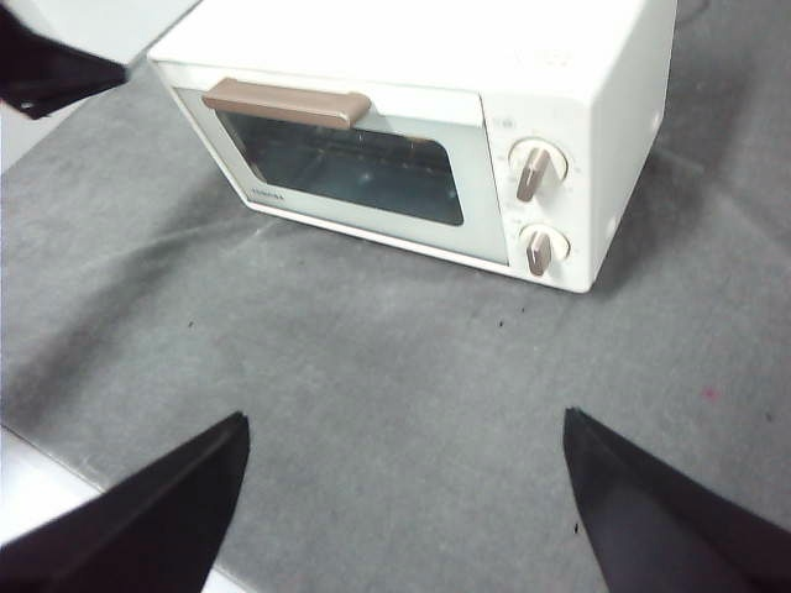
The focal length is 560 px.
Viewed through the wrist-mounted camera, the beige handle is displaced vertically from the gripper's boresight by 54 mm up.
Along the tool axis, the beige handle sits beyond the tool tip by 284 mm.
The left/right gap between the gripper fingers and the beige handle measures 60 mm left.
